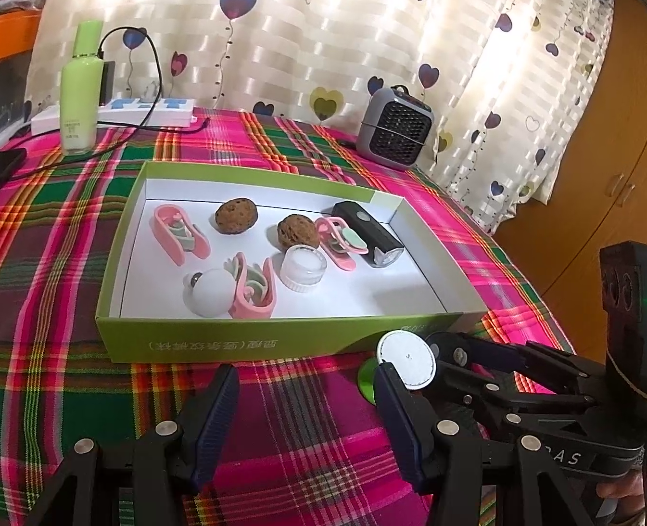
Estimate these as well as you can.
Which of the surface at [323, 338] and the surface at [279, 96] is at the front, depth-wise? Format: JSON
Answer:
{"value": "surface at [323, 338]"}
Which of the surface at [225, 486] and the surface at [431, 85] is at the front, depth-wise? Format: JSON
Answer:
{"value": "surface at [225, 486]"}
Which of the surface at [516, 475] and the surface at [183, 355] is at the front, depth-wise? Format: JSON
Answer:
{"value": "surface at [516, 475]"}
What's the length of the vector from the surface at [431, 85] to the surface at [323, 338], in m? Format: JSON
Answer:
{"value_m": 0.701}
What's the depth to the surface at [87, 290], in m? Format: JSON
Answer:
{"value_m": 0.129}
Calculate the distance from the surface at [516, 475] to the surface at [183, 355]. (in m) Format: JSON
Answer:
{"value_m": 0.134}
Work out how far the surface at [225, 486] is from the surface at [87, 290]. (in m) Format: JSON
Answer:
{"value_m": 0.129}
